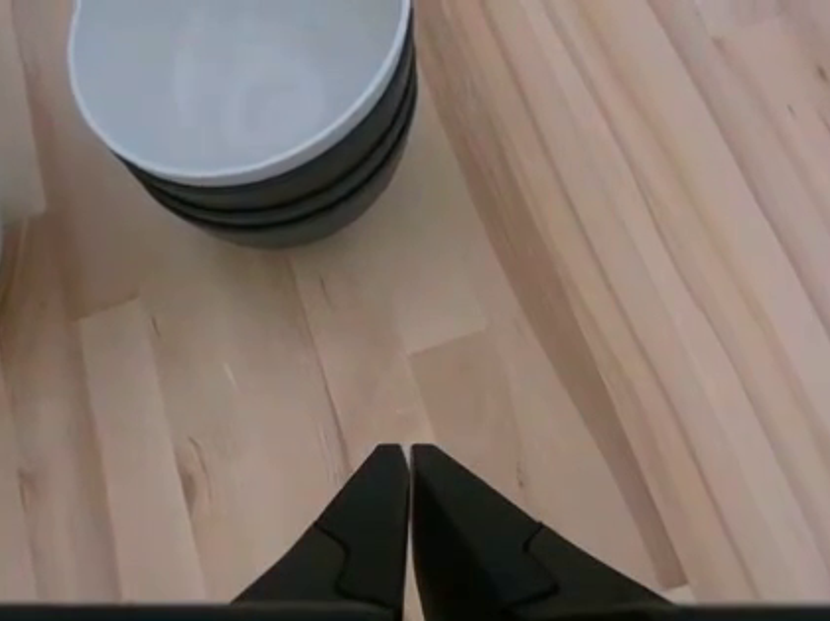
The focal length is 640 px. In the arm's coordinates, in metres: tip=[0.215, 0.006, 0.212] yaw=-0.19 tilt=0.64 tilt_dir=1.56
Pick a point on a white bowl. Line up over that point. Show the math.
White bowl: at (225, 87)
Spot straight below the gripper: (435, 512)
Gap right in the image ~ -0.096 m
Gap up in the image ~ 0.202 m
Image right, in the arm's axes = (cos(yaw), sin(yaw)) = (cos(-0.19), sin(-0.19)) = (0.982, -0.189)
Image up, in the arm's axes = (-sin(yaw), cos(yaw)) = (0.189, 0.982)
Move = gap right * image right + gap up * image up = -0.096 * (0.982, -0.189) + 0.202 * (0.189, 0.982) = (-0.056, 0.217) m
Target = tip + move = (0.215, 0.006) + (-0.056, 0.217) = (0.159, 0.223) m
Distance to move = sqrt((-0.056)**2 + 0.217**2) = 0.224 m
Lined up already (within 0.02 m)? 0.224 >= 0.02, so no
